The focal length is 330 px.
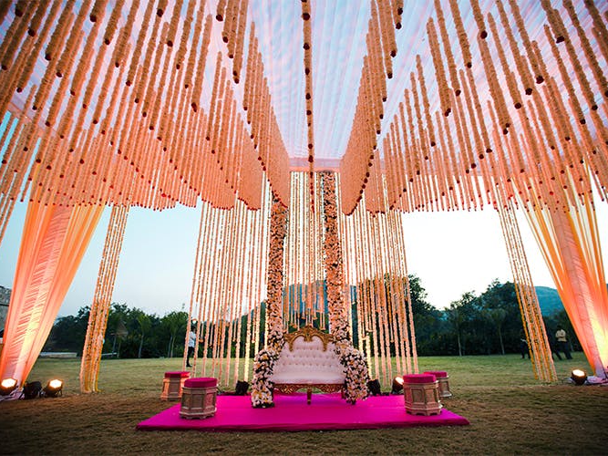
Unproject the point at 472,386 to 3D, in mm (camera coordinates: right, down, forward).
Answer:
(3386, 3176, 6583)

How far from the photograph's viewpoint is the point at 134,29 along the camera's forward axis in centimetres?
348

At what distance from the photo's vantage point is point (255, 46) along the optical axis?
8.37 feet

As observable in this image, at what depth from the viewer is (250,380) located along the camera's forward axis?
308 inches

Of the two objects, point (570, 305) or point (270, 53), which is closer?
point (270, 53)

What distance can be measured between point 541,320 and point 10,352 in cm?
935

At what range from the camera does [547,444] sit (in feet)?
9.77

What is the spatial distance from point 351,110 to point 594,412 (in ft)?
16.8

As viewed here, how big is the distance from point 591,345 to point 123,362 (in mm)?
15642

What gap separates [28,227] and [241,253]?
354 centimetres

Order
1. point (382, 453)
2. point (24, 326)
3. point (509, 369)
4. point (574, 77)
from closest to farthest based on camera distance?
point (382, 453) < point (574, 77) < point (24, 326) < point (509, 369)

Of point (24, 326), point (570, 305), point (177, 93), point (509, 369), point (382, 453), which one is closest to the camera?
point (177, 93)

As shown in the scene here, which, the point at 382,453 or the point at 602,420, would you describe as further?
the point at 602,420

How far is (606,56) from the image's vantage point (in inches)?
70.9

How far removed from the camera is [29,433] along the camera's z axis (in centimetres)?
348

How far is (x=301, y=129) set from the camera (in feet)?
18.5

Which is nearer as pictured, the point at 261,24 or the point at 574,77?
the point at 261,24

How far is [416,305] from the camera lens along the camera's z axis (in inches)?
1075

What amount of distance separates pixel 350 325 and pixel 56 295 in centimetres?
532

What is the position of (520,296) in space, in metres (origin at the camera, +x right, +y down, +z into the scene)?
(4.31, 1.37, 6.53)

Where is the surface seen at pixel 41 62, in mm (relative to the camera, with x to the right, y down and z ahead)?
(-2964, -1868, 3762)

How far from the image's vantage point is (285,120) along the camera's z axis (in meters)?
5.36

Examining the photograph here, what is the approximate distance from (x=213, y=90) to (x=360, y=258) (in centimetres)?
518
